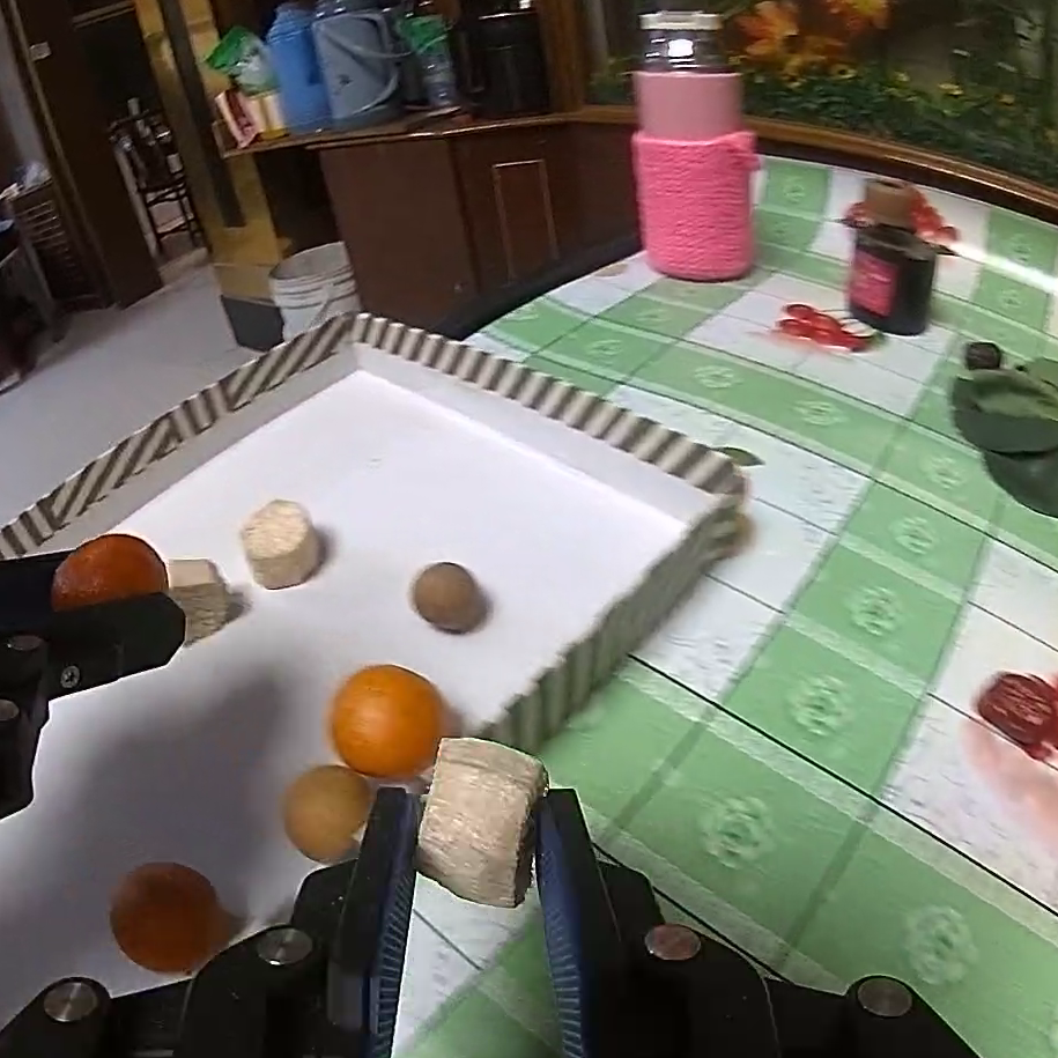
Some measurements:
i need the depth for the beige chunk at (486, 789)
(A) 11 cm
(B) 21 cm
A
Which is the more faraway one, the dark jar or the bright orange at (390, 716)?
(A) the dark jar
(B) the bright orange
A
